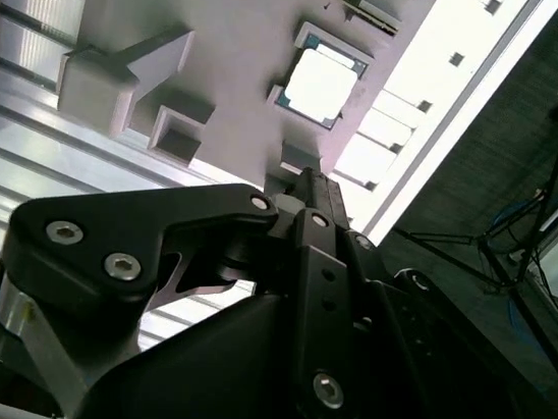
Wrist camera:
Is point column 218, row 20 further away from the camera than point column 503, row 111? Write 1 for yes and 0 for no.
0

depth of point column 277, row 217
Measure in centimeters. A rough figure will do.
12

how much farther is point column 521, row 274 compared to point column 171, row 227
Measure in centimeters. A rough figure will do.
91

Of the two, point column 389, row 164 and point column 349, row 86, which is closest to the camera?
point column 349, row 86

Could you tell me how far apart point column 389, row 164 and point column 171, row 227 really are, in centimeters? A rough figure will do.
28

how far point column 218, row 20 from point column 277, row 217
Measure in centimeters. A rough figure will do.
22

dist point column 503, row 111 to point column 521, row 274, in centimeters? A rough figure will do.
46

